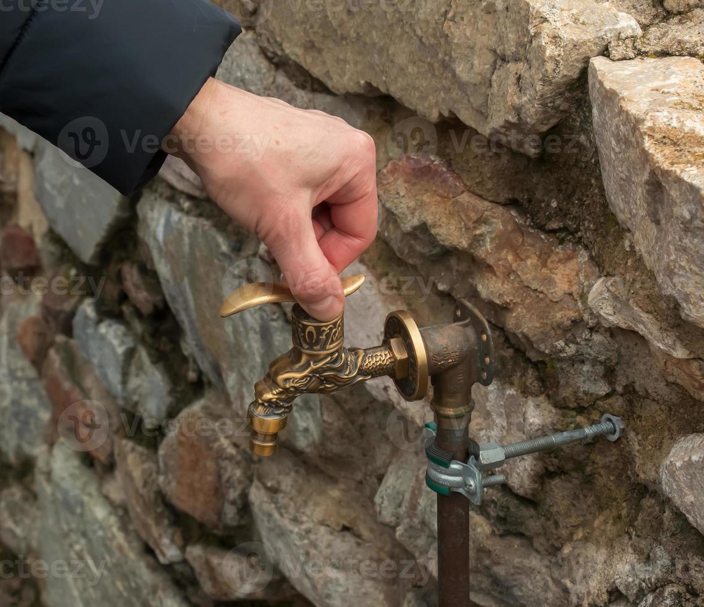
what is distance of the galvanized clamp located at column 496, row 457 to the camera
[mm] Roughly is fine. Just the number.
668
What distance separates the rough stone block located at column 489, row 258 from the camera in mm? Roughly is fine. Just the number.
708
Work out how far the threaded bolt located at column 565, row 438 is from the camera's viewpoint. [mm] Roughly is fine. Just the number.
670
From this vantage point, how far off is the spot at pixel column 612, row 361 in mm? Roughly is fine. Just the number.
675
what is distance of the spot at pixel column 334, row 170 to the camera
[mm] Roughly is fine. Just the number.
633
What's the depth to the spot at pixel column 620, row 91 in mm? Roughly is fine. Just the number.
604
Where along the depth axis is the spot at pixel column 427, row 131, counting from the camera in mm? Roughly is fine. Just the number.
756
